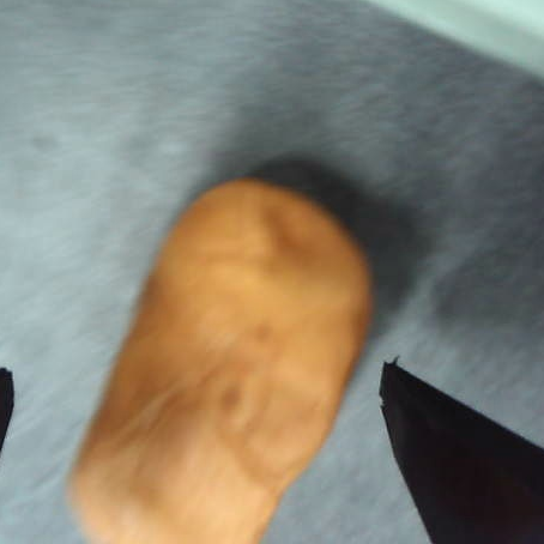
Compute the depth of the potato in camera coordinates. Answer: 108 mm
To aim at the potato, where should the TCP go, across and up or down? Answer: Right by 8 mm, up by 14 mm
